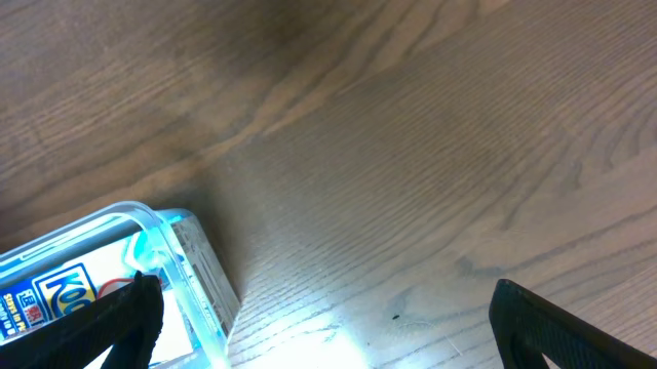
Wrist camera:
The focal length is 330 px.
<question>Which is farther out, the spot at (588, 329) or the spot at (339, 190)?</question>
<answer>spot at (339, 190)</answer>
<question>Depth to the spot at (594, 141), please. In cm, please. Leave out the unit.</question>
<answer>30.0</answer>
<question>How far into the scene is the spot at (415, 90), counting from the camera? In cm, please. Leave out the unit.</question>
<answer>29.5</answer>
<question>distance from camera to the spot at (382, 211)? In cm, please. Leave out the unit.</question>
<answer>29.5</answer>
<question>how far the spot at (588, 329) from the spot at (594, 141)
In cm, please. Leave out the unit.</question>
<answer>31.1</answer>
<question>For this image, determine the depth of the spot at (131, 22). In cm, please. Leave out the unit.</question>
<answer>28.7</answer>
<question>From this vantage point, how far off is the spot at (504, 58)? In cm, please. Leave out the unit.</question>
<answer>29.7</answer>
<question>Straight-line distance, the spot at (415, 90) to the spot at (382, 211)? In cm, please. Leave out the unit.</question>
<answer>11.1</answer>
